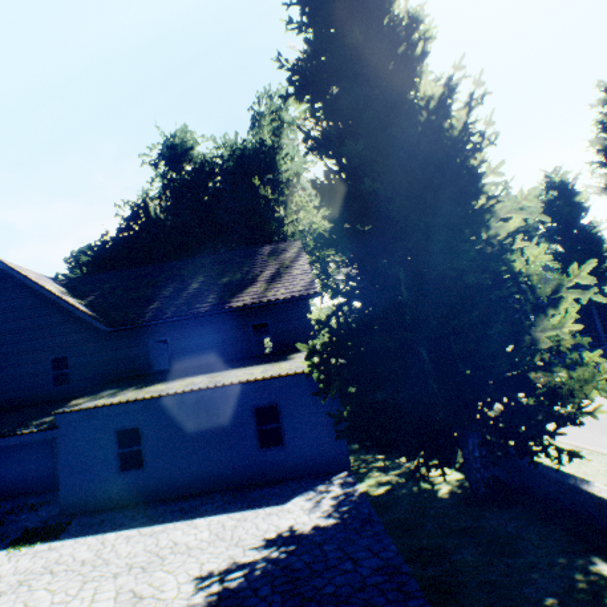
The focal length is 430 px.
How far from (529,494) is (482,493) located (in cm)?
94

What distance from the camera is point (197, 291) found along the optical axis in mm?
22322

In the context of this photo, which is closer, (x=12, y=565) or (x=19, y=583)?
(x=19, y=583)

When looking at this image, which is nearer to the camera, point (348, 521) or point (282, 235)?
point (348, 521)

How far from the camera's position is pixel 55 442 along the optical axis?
1960 cm

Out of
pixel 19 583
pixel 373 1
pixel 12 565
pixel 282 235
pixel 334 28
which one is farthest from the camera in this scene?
pixel 282 235

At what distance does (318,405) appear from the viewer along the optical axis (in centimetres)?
1542

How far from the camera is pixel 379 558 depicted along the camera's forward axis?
27.3ft

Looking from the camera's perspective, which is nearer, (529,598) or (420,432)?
(529,598)

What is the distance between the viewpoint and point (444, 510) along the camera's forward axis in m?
10.2

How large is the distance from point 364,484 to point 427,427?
3850 mm

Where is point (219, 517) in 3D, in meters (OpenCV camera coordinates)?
(-2.36, 5.84, 11.89)

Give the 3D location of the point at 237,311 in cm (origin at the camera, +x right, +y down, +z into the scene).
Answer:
(-335, 35, 2079)

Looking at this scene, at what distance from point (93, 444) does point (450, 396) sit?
12.4m

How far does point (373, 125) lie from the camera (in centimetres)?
991

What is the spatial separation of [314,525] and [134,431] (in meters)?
8.11

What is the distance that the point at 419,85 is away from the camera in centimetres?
1157

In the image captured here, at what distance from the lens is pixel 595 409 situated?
9.68 metres

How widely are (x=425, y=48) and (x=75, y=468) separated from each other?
17.4 metres

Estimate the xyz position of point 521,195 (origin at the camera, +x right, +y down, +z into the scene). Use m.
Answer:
(5.53, -2.80, 11.31)

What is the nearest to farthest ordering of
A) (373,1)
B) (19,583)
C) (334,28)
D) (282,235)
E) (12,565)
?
1. (19,583)
2. (12,565)
3. (373,1)
4. (334,28)
5. (282,235)

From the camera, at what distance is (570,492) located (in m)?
8.65

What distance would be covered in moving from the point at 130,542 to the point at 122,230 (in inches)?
1251
